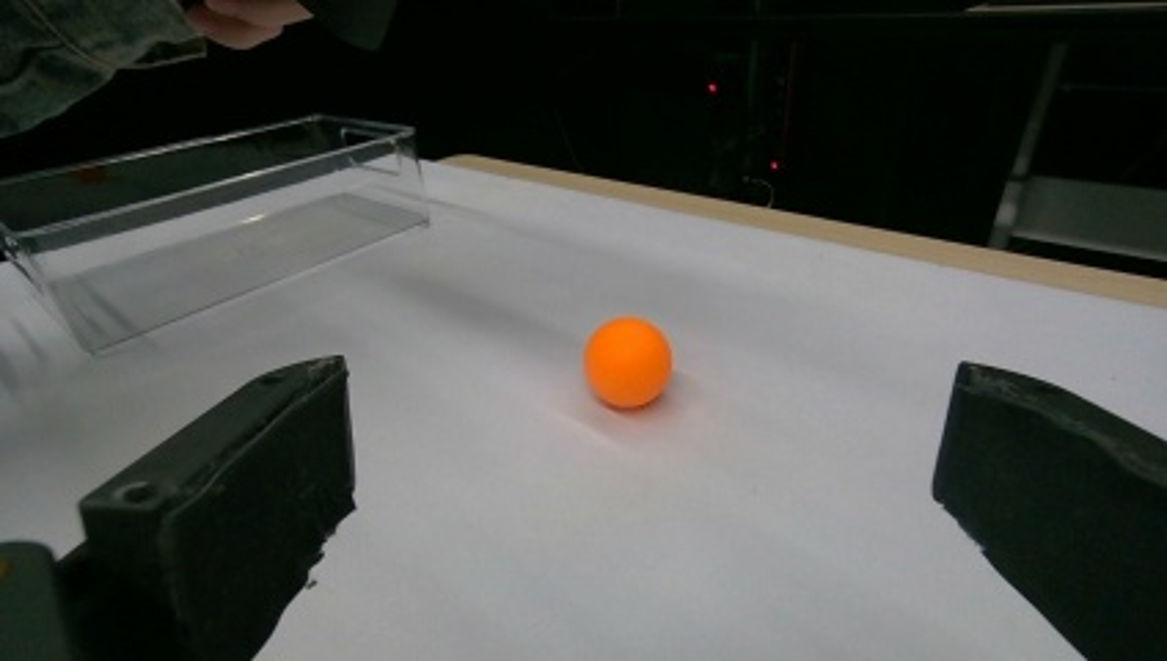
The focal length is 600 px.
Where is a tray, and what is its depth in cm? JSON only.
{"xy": [207, 224], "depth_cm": 37.1}
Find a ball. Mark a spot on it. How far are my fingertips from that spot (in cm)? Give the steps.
Where the fingertips would meet: at (629, 365), depth ~ 11.2 cm
Ball: at (628, 362), depth ~ 25.3 cm
Ahead = object depth - fingertip depth = 25.3 - 11.2 = 14.1 cm
Right of the fingertips ~ 1.1 cm
Down from the fingertips ~ 0.7 cm
Distance = sqrt(ahead**2 + right**2 + down**2) = sqrt(14.1**2 + 1.1**2 + 0.7**2) = 14.2 cm
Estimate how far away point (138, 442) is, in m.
0.28
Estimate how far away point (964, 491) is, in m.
0.08
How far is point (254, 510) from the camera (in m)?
0.07
